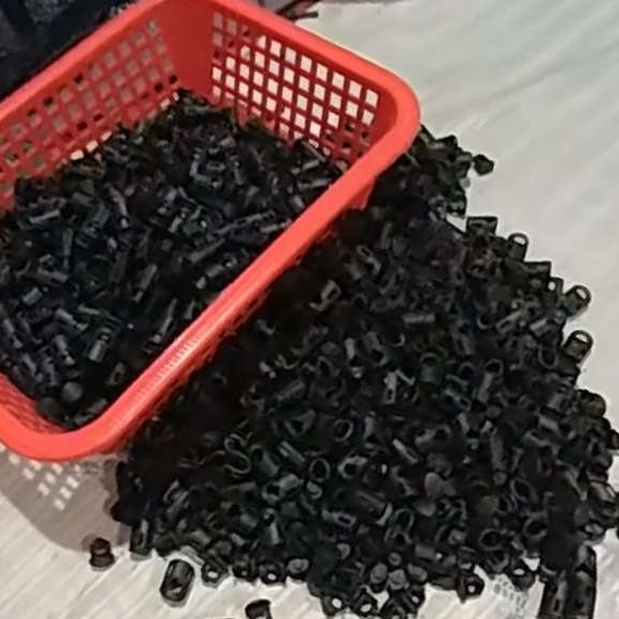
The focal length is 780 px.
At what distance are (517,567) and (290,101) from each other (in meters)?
0.32

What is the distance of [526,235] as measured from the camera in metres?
0.51

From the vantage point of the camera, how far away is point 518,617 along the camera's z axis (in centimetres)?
38.4

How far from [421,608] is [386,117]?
27.6 centimetres

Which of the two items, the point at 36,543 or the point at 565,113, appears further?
the point at 565,113

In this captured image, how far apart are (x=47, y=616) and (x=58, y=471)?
81 mm

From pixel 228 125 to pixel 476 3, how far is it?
0.788 ft

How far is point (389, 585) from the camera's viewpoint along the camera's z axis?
388mm

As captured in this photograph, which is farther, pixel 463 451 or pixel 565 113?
pixel 565 113

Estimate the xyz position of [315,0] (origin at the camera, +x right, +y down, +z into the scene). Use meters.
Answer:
(0.004, -0.249, 0.646)

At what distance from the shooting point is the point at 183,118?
1.813ft

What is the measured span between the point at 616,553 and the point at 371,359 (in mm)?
159

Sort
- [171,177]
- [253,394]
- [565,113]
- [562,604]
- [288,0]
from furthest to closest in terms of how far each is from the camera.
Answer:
[288,0] > [565,113] > [171,177] > [253,394] > [562,604]

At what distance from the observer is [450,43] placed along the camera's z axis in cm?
61.8

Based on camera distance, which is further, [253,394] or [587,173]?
[587,173]

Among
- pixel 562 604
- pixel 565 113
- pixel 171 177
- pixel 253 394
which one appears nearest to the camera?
pixel 562 604

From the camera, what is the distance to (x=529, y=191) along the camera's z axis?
0.53m

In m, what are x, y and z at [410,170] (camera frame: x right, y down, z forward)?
(0.065, -0.089, 0.512)

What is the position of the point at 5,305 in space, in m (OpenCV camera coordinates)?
(-0.181, -0.002, 0.455)

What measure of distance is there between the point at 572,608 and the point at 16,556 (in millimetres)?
287

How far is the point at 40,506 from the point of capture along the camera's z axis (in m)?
0.42

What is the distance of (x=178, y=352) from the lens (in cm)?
38.2

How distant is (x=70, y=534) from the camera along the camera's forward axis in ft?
1.35
